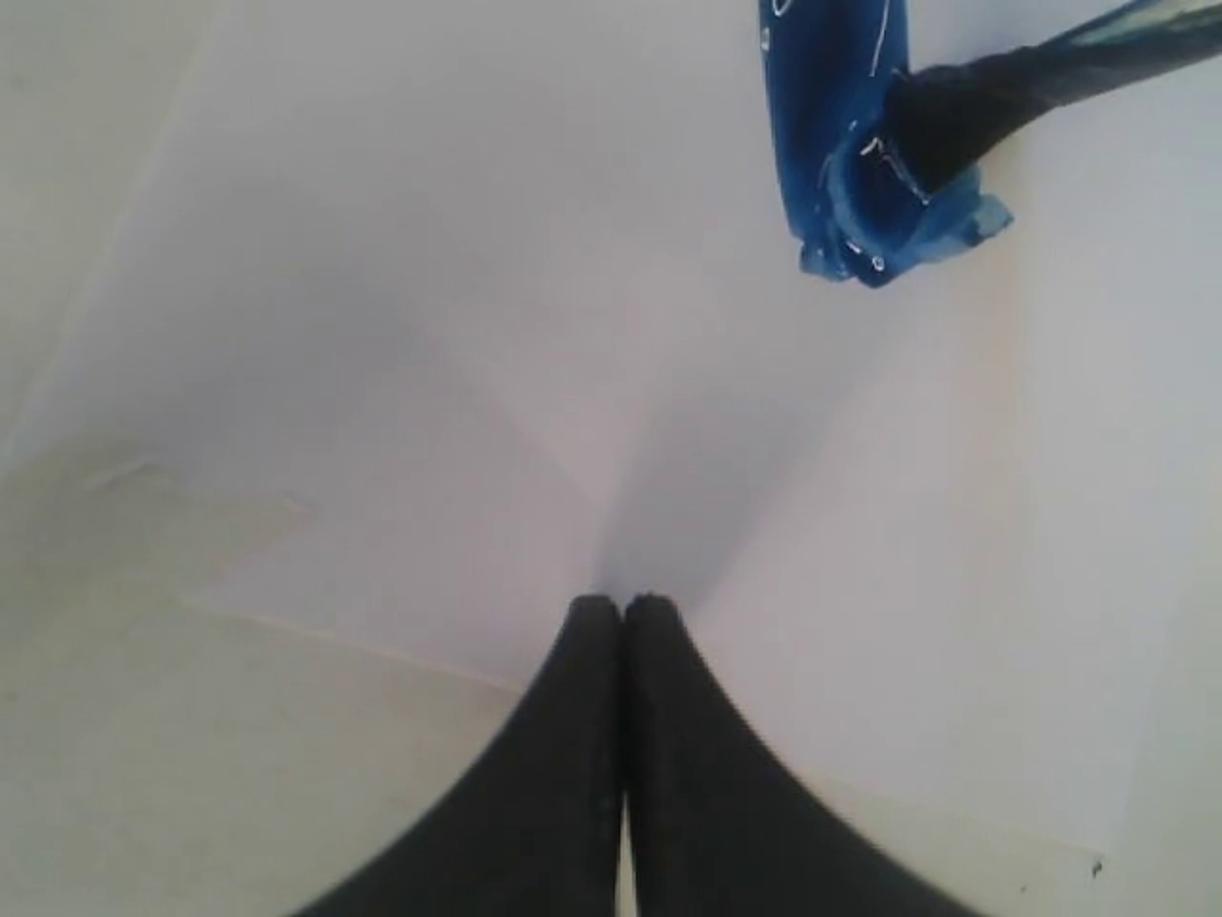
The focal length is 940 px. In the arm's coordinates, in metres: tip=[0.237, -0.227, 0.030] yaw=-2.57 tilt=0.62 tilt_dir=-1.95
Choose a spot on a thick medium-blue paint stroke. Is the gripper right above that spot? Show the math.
Thick medium-blue paint stroke: pixel (831, 86)
Where the gripper would land: (581, 648)
Gap right in the picture: about 0.043 m
Gap up in the picture: about 0.083 m
Picture right, in the arm's axes = (cos(yaw), sin(yaw)) = (cos(-2.57), sin(-2.57)) = (-0.841, -0.541)
Picture up, in the arm's axes = (-sin(yaw), cos(yaw)) = (0.541, -0.841)
Move = gap right * picture right + gap up * picture up = 0.043 * (-0.841, -0.541) + 0.083 * (0.541, -0.841) = (0.009, -0.093) m
Goal = tip + move = (0.237, -0.227) + (0.009, -0.093) = (0.246, -0.320) m
Length of the move = sqrt(0.009^2 + (-0.093)^2) = 0.093 m
Lined up (within 0.02 m)? 0.093 >= 0.02, so no
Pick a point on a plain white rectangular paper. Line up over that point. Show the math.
Plain white rectangular paper: pixel (478, 287)
Where the gripper would land: (581, 648)
Gap right in the picture: about -0.015 m
Gap up in the picture: about 0.048 m
Picture right, in the arm's axes = (cos(yaw), sin(yaw)) = (cos(-2.57), sin(-2.57)) = (-0.841, -0.541)
Picture up, in the arm's axes = (-sin(yaw), cos(yaw)) = (0.541, -0.841)
Move = gap right * picture right + gap up * picture up = -0.015 * (-0.841, -0.541) + 0.048 * (0.541, -0.841) = (0.039, -0.032) m
Goal = tip + move = (0.237, -0.227) + (0.039, -0.032) = (0.276, -0.259) m
Length of the move = sqrt(0.039^2 + (-0.032)^2) = 0.050 m
Lined up before moving (within 0.02 m)? 0.050 >= 0.02, so no
